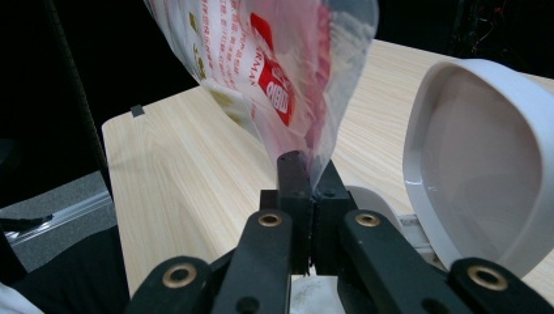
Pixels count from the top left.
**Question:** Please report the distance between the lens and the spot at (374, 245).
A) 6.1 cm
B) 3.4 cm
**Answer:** A)

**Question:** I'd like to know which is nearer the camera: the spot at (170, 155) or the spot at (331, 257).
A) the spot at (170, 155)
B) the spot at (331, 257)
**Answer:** B)

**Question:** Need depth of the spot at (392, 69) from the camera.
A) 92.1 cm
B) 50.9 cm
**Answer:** B)

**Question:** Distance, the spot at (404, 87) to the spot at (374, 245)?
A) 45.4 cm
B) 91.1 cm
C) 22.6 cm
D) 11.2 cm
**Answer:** A)

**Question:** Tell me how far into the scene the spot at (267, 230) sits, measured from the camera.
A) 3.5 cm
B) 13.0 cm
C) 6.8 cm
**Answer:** C)

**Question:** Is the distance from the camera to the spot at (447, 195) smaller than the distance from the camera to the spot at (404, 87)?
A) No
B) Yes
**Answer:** B)

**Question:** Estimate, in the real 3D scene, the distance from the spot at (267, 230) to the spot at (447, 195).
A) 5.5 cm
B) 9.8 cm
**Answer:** B)

